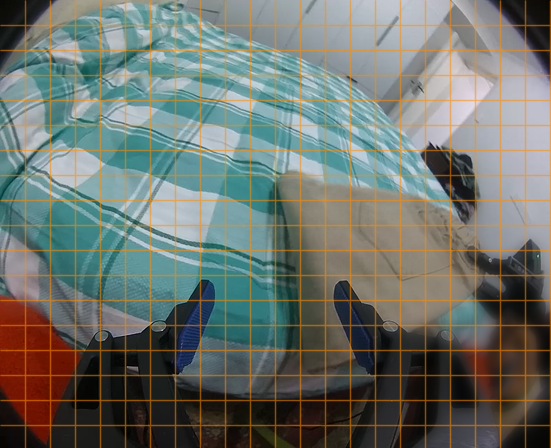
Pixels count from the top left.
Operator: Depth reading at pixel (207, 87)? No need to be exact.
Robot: ~16 in
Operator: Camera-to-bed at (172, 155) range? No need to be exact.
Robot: ~11 in
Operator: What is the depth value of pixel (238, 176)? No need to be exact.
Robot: ~12 in
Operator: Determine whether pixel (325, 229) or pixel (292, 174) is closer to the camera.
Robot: Pixel (325, 229)
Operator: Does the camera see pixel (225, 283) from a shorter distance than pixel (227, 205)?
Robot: Yes
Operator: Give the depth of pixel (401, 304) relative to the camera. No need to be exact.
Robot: ~7 in
